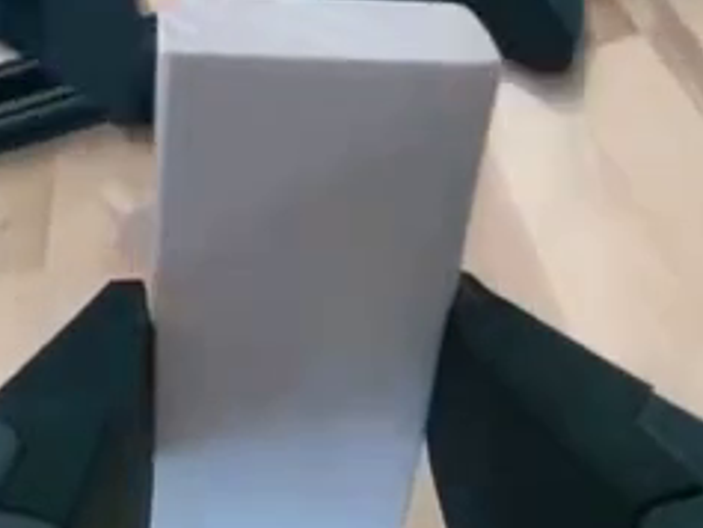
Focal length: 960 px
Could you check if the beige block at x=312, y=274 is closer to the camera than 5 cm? No.
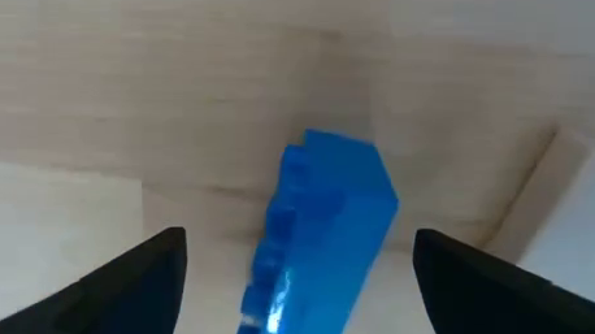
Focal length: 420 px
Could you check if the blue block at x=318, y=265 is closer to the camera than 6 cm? No.
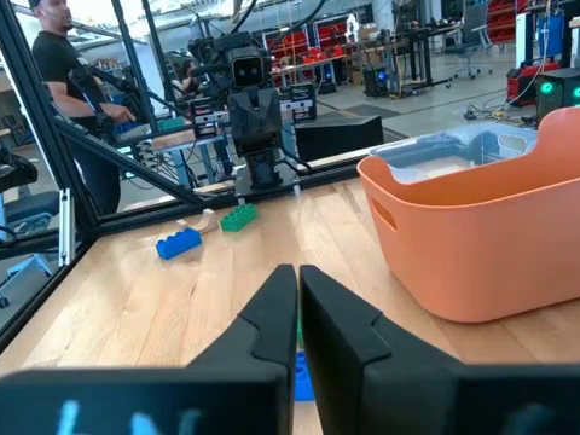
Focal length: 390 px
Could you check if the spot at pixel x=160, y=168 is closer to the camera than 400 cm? Yes.
